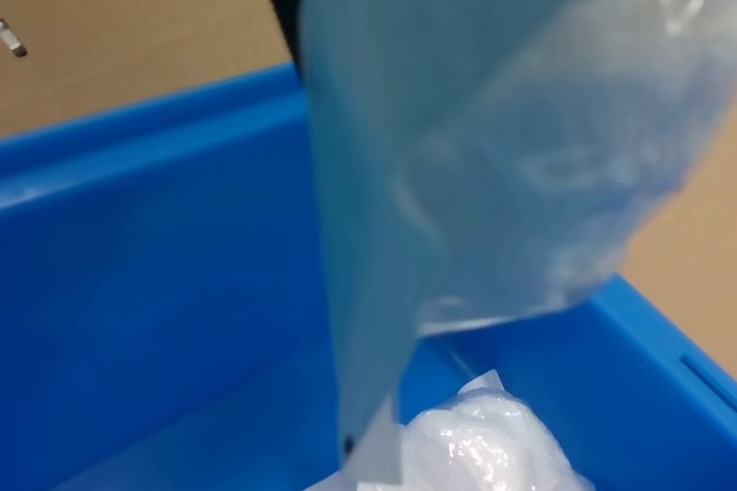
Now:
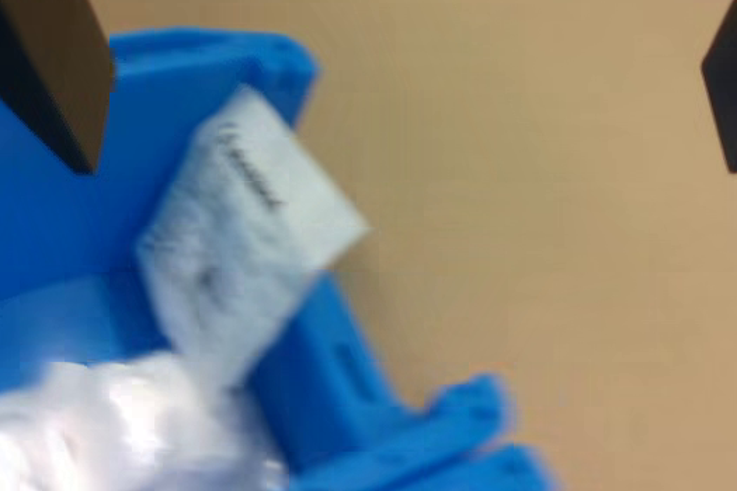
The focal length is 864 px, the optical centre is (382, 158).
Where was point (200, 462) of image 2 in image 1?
out of view
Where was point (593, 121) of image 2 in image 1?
out of view
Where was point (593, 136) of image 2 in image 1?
out of view
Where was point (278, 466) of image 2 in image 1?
out of view
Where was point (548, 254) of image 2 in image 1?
out of view
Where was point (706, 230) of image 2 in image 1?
out of view
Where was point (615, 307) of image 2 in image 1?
out of view
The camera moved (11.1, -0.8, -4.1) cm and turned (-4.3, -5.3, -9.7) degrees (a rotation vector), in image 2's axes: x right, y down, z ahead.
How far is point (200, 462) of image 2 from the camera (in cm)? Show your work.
Match in image 1: out of view, so can't triangulate
Estimated depth ≈ 28.2 cm
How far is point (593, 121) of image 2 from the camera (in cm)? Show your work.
Match in image 1: out of view, so can't triangulate
Estimated depth ≈ 42.2 cm
